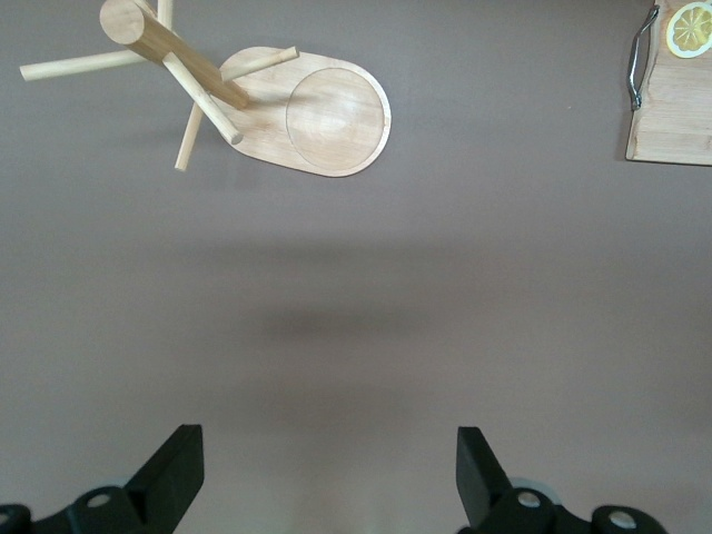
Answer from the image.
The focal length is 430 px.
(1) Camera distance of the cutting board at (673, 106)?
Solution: 53.2 cm
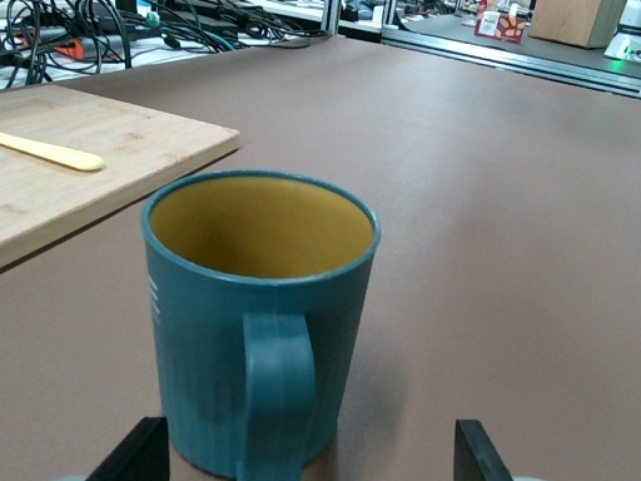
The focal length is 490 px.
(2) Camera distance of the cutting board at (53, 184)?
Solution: 34.2 cm
